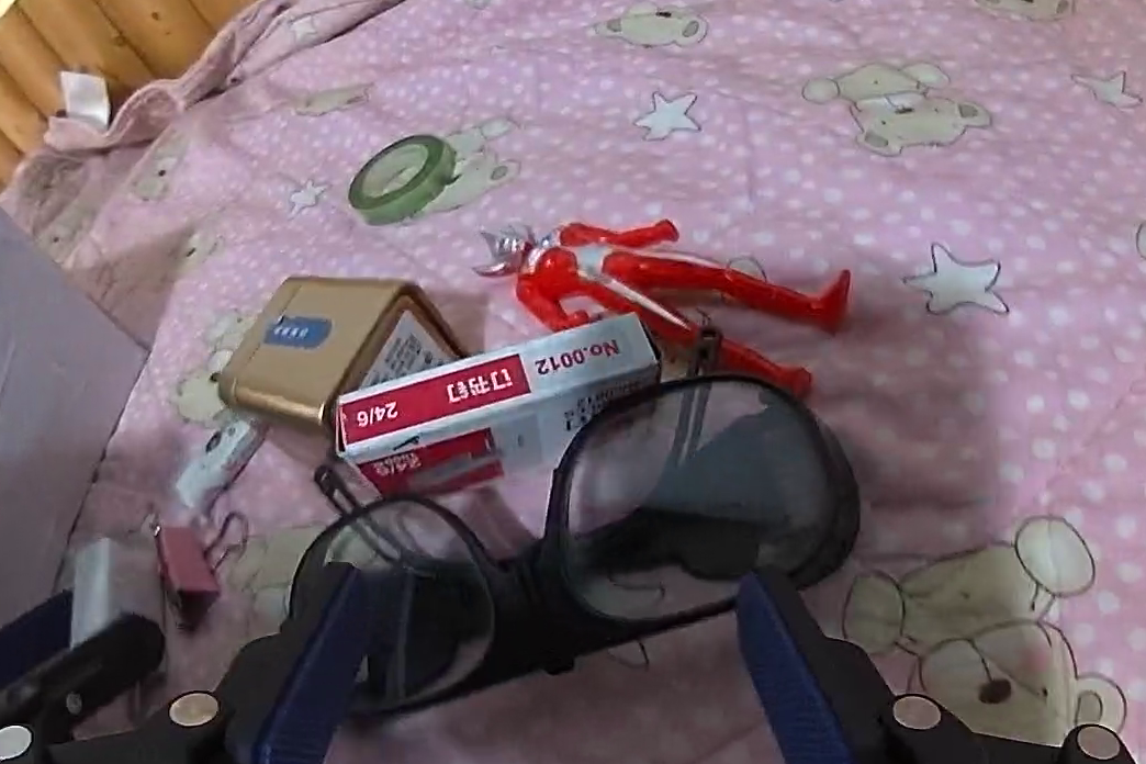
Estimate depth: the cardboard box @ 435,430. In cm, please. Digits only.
15.3

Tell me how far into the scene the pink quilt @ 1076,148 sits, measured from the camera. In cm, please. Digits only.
16.1

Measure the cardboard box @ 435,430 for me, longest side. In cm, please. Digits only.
7.5

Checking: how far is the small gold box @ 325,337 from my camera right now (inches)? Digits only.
6.6

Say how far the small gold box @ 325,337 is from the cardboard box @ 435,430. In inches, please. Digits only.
1.7

